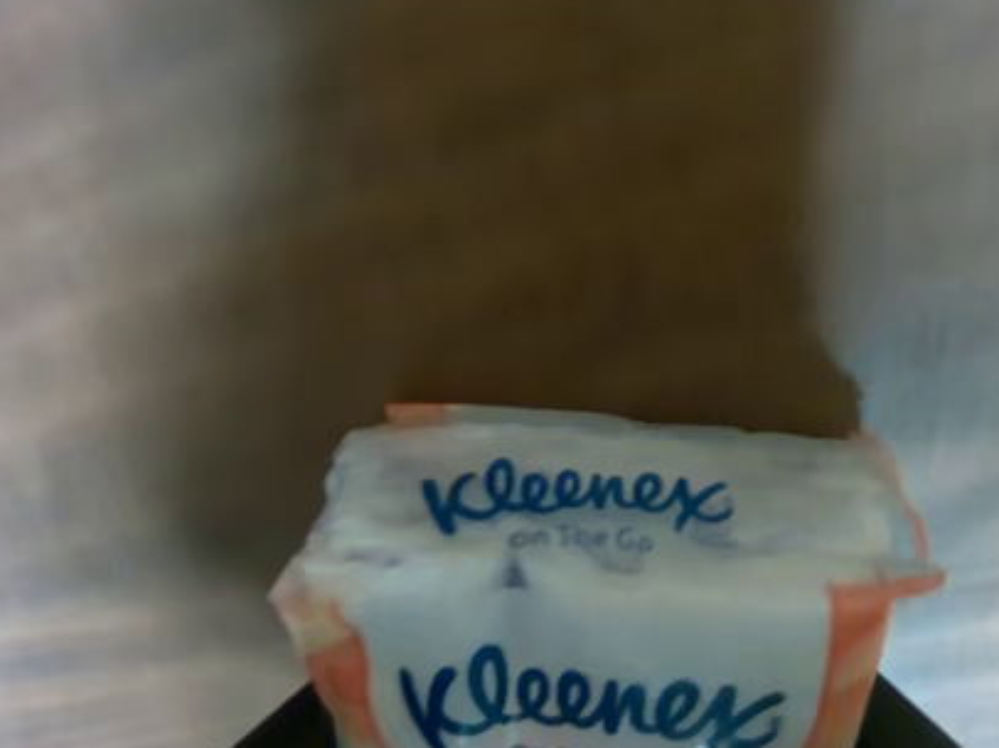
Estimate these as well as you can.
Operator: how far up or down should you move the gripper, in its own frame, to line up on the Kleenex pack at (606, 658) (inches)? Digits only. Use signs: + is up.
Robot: 1.0
